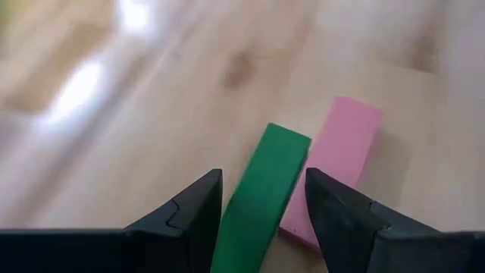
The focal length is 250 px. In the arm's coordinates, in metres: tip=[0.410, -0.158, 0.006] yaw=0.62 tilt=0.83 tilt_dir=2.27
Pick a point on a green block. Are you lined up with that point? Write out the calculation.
Green block: at (261, 192)
Going straight down, the gripper lands at: (267, 184)
Offset right in the image ≈ -0.003 m
Offset up in the image ≈ -0.004 m
Image right, in the arm's axes = (cos(yaw), sin(yaw)) = (cos(0.62), sin(0.62)) = (0.814, 0.581)
Image up, in the arm's axes = (-sin(yaw), cos(yaw)) = (-0.581, 0.814)
Move = offset right × image right + offset up × image up = -0.003 × (0.814, 0.581) + (-0.004) × (-0.581, 0.814) = (0.000, -0.005) m
Target = tip + move = (0.410, -0.158) + (0.000, -0.005) = (0.410, -0.163) m
Distance to move = √(0.000² + (-0.005)²) = 0.005 m
Lined up (within 0.02 m)? 0.005 < 0.02, so yes
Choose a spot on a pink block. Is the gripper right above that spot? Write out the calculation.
Pink block: at (333, 168)
Going straight down, the gripper lands at: (267, 184)
Offset right in the image ≈ 0.029 m
Offset up in the image ≈ 0.005 m
Image right, in the arm's axes = (cos(yaw), sin(yaw)) = (cos(0.62), sin(0.62)) = (0.814, 0.581)
Image up, in the arm's axes = (-sin(yaw), cos(yaw)) = (-0.581, 0.814)
Move = offset right × image right + offset up × image up = 0.029 × (0.814, 0.581) + 0.005 × (-0.581, 0.814) = (0.021, 0.021) m
Target = tip + move = (0.410, -0.158) + (0.021, 0.021) = (0.431, -0.137) m
Distance to move = √(0.021² + 0.021²) = 0.030 m
Lined up (within 0.02 m)? 0.030 ≥ 0.02, so no
